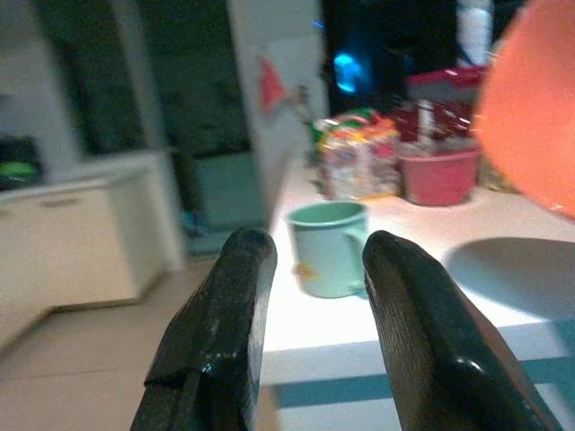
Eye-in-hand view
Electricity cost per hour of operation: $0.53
Question: Which of these two is further from the camera: the spot at (539,49), the spot at (487,277)?
Answer: spot at (487,277)

Question: How far is the pale green mug near (330,246) from where the picture was taken? Measure in m. Leave out the unit.
Answer: 0.332

Question: Camera-wise, the spot at (548,308) or the spot at (489,36), which is closer?
Answer: spot at (548,308)

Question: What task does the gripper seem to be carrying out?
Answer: It seems to be reaching toward a pale green mug on the counter, perhaps to pick it up.

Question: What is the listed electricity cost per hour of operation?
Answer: $0.53 per hour

Question: Please determine how far apart the spot at (487,277) and the pale green mug near (330,246) are. Measure in m. Leave out the unit.
Answer: 0.154

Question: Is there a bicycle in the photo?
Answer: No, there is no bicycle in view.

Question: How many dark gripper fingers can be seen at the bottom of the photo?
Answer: Two dark gripper fingers can be seen.

